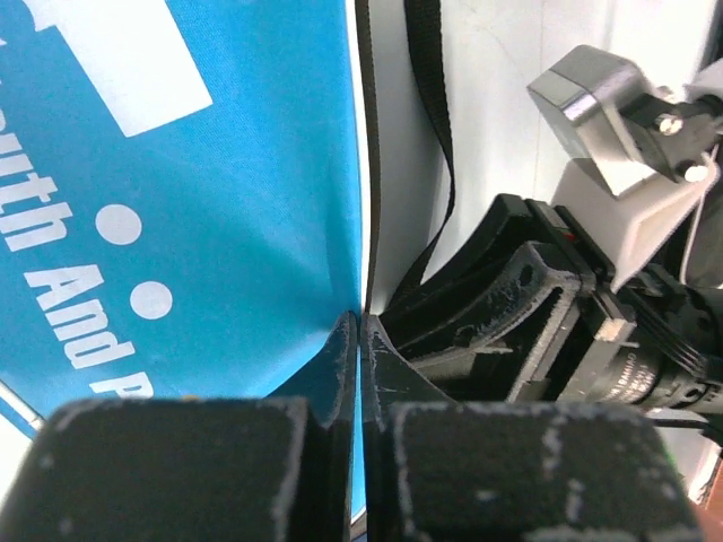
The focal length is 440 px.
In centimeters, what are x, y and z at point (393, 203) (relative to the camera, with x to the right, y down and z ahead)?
(1.4, -3.6, 22.6)

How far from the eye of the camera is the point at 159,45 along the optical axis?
0.13 metres

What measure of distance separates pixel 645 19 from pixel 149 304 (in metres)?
0.33

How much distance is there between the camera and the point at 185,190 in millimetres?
147

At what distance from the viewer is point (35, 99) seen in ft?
0.42

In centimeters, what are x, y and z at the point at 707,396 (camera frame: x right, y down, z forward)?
(14.1, 5.0, 18.0)

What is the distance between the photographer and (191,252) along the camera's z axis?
0.511ft

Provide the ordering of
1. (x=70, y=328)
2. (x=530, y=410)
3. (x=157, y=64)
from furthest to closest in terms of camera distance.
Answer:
1. (x=70, y=328)
2. (x=157, y=64)
3. (x=530, y=410)

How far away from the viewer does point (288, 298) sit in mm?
168

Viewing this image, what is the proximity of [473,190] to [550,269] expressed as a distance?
11.7cm

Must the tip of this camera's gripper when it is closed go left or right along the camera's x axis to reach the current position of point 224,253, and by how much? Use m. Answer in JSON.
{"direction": "left", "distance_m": 0.049}

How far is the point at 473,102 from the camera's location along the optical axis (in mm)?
230

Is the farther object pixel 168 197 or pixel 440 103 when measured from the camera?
pixel 440 103

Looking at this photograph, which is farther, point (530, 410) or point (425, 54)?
point (425, 54)

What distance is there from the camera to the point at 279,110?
141mm

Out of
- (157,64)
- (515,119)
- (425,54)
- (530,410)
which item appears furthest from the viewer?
(515,119)

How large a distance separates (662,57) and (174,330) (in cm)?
34.3

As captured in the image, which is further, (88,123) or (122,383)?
(122,383)

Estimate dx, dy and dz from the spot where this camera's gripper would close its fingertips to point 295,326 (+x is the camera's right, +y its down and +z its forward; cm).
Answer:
(-2.6, 0.3, 2.4)

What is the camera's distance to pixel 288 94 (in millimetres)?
140

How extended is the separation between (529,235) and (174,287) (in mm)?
139

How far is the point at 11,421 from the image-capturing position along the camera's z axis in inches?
6.52

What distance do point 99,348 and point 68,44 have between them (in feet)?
0.33

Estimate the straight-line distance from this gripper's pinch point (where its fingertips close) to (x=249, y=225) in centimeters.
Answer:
5.3

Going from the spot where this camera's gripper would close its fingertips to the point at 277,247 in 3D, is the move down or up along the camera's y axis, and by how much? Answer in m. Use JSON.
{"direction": "up", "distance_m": 0.027}

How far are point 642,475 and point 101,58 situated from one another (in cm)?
15.8

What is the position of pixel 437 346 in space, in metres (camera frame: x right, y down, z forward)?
(0.030, 0.029, 0.181)
